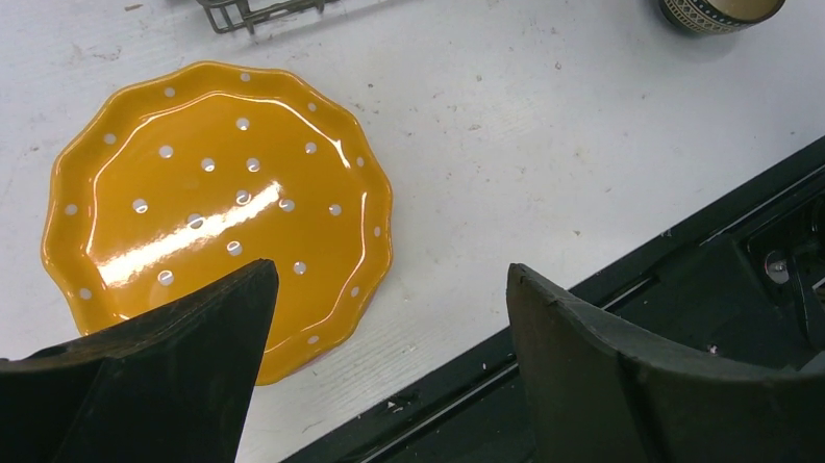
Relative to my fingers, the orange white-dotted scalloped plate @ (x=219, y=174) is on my left.
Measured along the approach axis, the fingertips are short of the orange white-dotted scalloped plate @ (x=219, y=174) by 12 cm.
